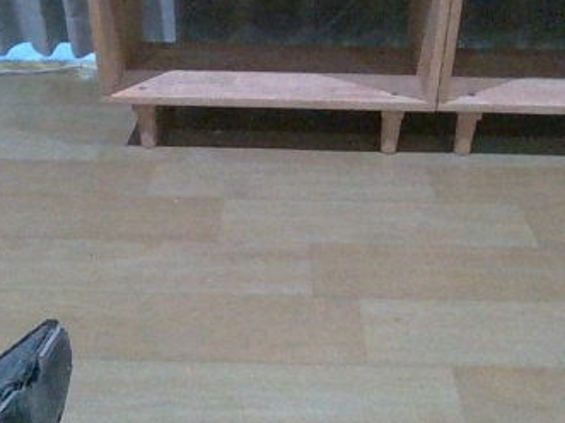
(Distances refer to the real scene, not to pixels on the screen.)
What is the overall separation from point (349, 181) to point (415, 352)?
0.418 meters

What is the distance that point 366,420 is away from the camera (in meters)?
0.757

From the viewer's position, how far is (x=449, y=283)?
956 millimetres

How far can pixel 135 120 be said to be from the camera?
1.394 m

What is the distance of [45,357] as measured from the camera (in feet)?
0.299

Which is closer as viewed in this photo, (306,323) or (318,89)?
(306,323)

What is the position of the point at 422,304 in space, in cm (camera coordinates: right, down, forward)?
(18.8, 12.5, 91.9)

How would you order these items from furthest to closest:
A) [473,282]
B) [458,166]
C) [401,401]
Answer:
[458,166], [473,282], [401,401]

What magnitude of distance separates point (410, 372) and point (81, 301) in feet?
1.432

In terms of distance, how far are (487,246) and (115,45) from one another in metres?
0.739

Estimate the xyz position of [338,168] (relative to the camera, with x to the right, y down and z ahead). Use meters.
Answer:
(0.102, -0.079, 1.237)

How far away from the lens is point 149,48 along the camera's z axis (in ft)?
4.914

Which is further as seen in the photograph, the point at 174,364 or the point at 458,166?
the point at 458,166

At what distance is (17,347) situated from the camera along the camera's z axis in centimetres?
9.0

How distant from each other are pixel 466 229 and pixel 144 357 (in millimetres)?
542

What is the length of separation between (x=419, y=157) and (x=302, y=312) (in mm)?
499

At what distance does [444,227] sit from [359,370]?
350 mm

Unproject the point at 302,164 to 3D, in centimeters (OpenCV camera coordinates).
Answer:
(3.7, -8.6, 124.7)

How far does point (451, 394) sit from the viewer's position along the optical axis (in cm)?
78.8

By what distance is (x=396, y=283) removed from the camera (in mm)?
953

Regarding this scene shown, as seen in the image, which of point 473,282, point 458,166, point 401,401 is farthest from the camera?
point 458,166

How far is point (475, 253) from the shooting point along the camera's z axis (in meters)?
1.021

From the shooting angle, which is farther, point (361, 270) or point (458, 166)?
point (458, 166)
